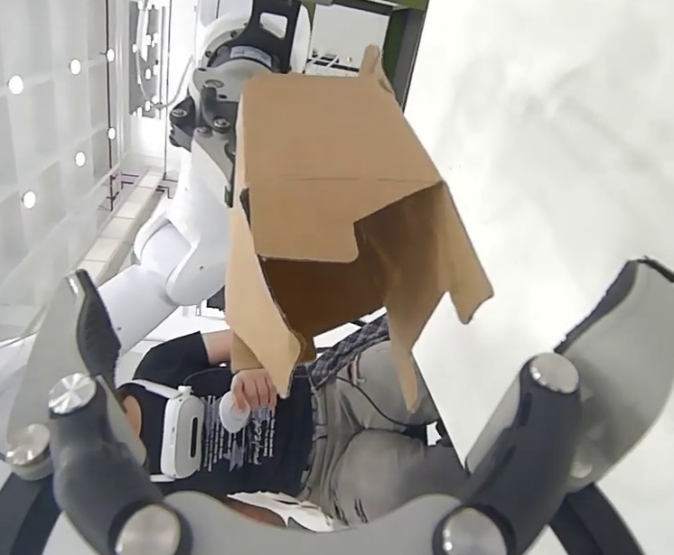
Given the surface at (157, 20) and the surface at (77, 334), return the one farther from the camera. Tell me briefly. Probably the surface at (157, 20).
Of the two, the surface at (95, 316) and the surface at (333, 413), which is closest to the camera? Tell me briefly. The surface at (95, 316), it seems.
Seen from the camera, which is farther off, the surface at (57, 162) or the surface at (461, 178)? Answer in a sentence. The surface at (57, 162) is deeper.
